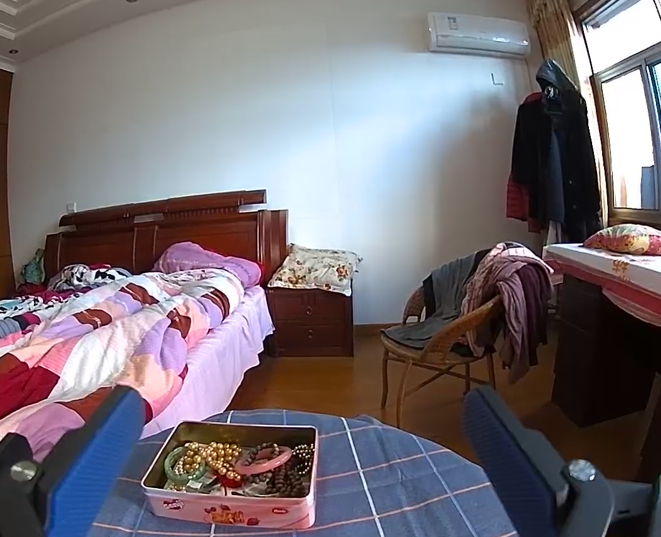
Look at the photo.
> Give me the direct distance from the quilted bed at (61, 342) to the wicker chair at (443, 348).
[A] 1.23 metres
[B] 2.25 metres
A
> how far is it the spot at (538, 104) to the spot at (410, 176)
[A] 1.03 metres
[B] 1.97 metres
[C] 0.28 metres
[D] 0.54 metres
A
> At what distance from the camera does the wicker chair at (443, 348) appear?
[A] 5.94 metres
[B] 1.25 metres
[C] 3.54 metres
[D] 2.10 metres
B
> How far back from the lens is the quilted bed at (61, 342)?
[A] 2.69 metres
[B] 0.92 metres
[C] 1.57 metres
B
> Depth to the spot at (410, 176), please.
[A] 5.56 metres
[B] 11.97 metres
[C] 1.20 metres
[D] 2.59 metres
D
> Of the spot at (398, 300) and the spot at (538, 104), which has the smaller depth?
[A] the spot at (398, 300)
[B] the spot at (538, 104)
B
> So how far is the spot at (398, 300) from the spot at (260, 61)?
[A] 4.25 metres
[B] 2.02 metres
B
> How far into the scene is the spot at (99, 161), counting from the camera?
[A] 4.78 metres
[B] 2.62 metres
B
